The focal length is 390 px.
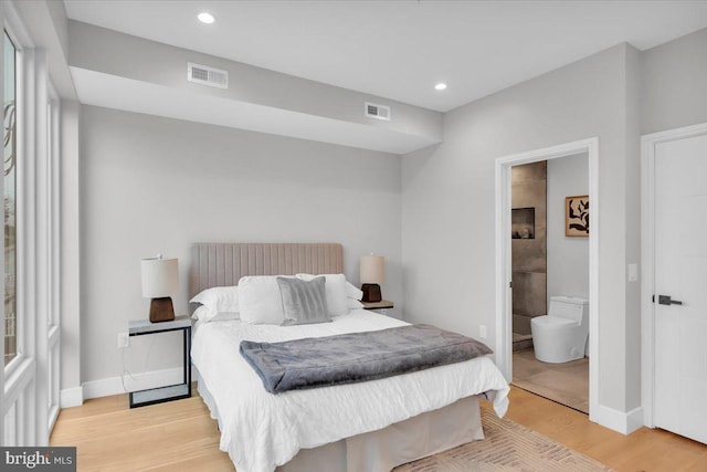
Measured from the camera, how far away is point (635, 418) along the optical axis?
2811 mm

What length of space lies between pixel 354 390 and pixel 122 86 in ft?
8.81

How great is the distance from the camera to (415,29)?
263 cm

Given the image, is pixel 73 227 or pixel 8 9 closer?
pixel 8 9

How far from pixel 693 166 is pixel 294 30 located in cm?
285

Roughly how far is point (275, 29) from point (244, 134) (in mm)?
1458

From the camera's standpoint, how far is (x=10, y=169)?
2.00m

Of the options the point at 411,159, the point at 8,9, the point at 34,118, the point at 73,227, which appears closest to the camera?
the point at 8,9

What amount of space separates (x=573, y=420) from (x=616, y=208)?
1602mm

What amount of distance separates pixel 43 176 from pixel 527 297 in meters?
5.15

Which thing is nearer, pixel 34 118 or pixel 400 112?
pixel 34 118

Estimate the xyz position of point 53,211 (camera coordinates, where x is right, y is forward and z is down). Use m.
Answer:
(-2.31, 3.02, -0.19)

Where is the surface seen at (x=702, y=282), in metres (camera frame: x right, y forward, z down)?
(2.34, 2.63, 0.31)

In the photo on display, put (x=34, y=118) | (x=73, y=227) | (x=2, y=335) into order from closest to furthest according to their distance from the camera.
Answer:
(x=2, y=335) < (x=34, y=118) < (x=73, y=227)

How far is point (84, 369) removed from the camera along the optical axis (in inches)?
128

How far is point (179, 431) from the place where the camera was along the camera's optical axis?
2.74 metres

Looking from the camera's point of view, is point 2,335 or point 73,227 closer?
point 2,335

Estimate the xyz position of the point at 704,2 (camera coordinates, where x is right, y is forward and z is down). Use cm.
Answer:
(207, 231, -138)

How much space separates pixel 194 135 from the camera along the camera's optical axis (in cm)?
369

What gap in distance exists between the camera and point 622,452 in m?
2.50

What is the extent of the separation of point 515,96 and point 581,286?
8.20 ft

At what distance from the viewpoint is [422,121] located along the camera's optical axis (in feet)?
13.5

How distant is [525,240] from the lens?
5.20 m
